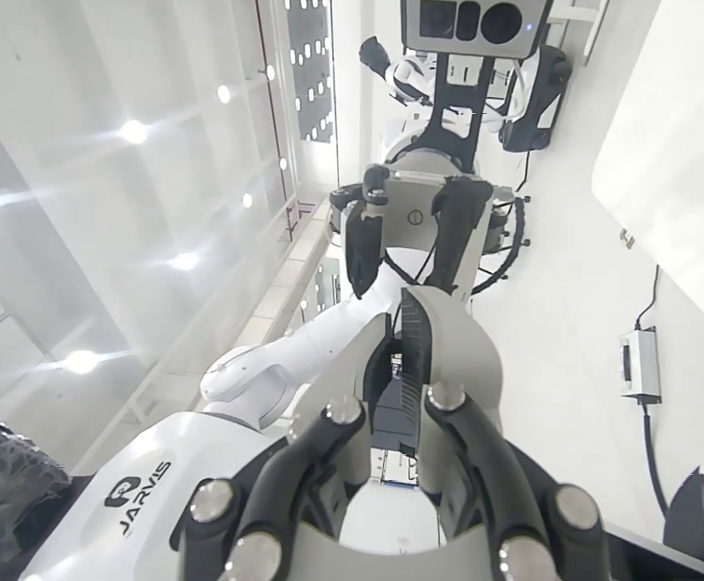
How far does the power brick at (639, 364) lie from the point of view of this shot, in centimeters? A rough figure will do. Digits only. 119
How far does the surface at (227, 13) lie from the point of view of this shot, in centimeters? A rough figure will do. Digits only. 687
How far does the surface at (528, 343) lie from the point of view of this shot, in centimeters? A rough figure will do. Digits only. 251
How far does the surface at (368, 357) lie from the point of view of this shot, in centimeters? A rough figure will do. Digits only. 11
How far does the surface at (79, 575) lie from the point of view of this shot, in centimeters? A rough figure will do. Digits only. 34
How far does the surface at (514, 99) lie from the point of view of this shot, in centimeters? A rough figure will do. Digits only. 267
